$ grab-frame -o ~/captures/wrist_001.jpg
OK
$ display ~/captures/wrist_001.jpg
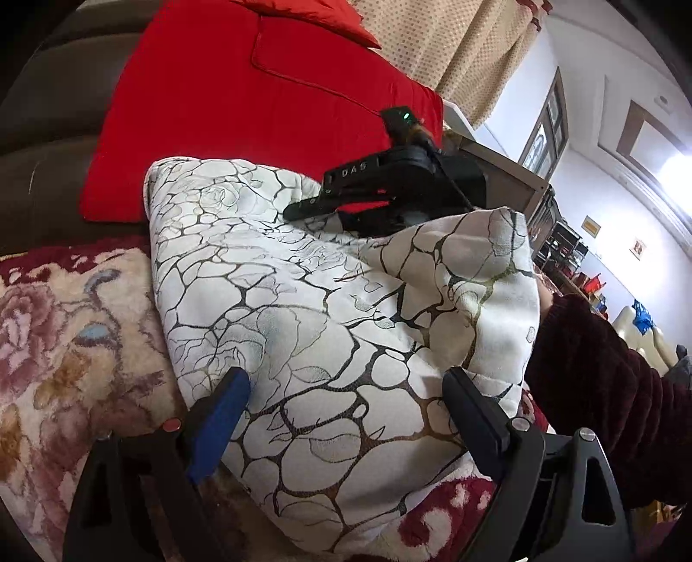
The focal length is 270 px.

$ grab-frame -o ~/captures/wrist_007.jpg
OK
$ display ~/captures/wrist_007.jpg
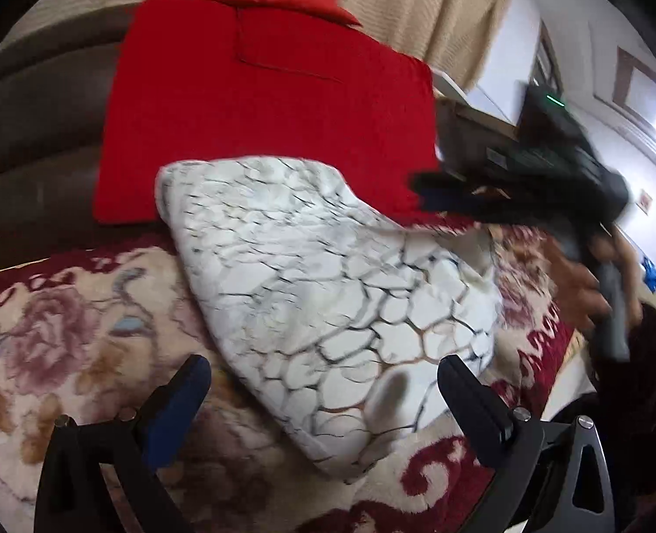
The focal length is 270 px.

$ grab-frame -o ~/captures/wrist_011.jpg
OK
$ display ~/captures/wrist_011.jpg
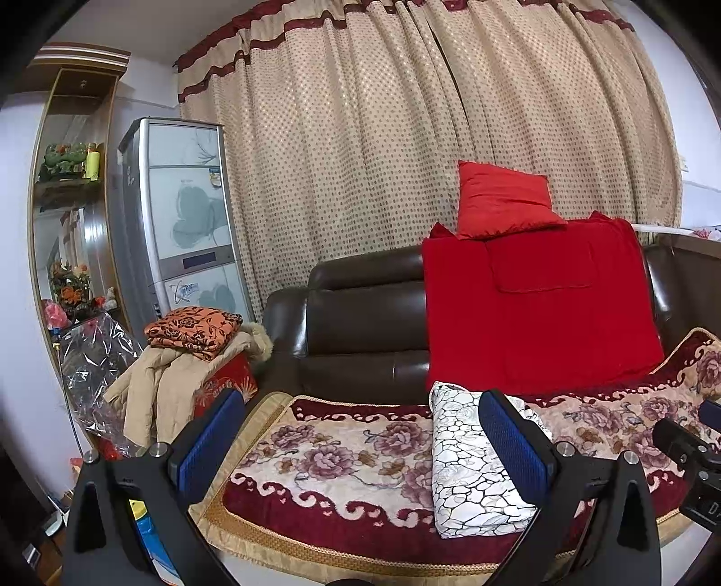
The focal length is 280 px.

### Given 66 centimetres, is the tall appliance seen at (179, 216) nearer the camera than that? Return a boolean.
False

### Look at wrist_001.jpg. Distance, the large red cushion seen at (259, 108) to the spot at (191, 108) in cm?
~14.1 centimetres

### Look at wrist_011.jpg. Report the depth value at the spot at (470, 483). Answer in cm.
~33.3 centimetres

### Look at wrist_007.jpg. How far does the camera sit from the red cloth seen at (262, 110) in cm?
~47.5 centimetres

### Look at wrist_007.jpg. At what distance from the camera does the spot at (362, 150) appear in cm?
~59.9 centimetres

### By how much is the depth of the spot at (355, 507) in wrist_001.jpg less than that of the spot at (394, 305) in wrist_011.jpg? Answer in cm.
79.5 centimetres

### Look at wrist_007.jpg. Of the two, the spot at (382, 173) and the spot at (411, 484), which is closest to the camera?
The spot at (411, 484)

